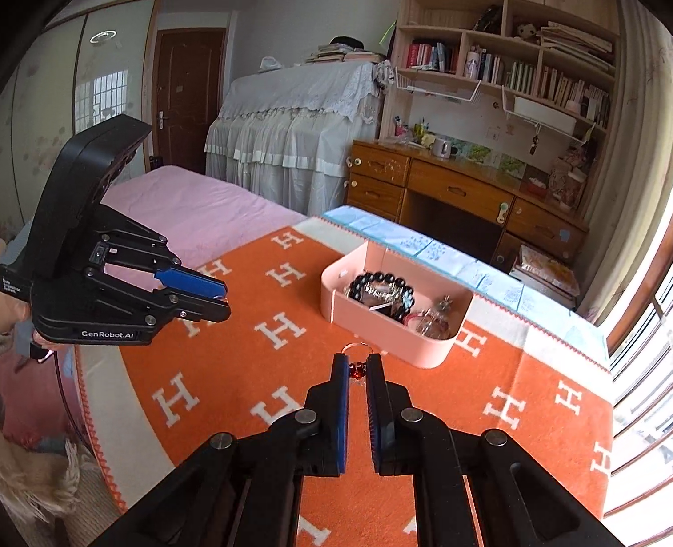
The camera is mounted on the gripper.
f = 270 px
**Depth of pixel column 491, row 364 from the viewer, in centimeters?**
About 28.5 centimeters.

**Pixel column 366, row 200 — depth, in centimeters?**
About 141.9 centimeters.

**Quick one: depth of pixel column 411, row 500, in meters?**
About 0.160 meters.

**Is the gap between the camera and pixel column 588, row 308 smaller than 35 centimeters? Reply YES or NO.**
NO.

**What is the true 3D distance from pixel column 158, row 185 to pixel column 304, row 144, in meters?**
About 0.869 meters.

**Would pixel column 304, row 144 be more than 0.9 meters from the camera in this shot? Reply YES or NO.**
YES.

